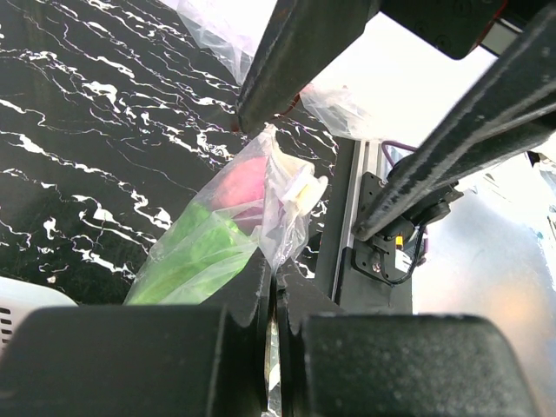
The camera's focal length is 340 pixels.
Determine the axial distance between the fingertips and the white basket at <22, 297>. 0.8 cm
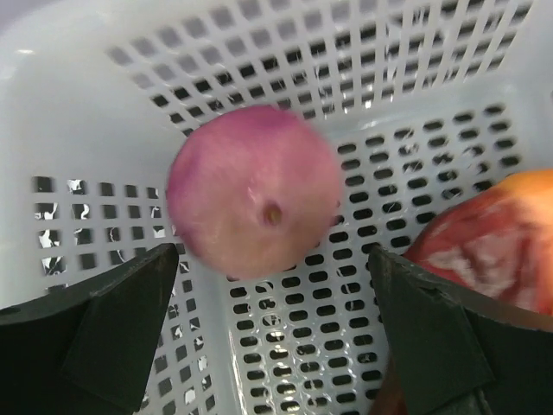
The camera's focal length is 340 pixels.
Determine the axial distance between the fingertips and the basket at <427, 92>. 8.3 cm
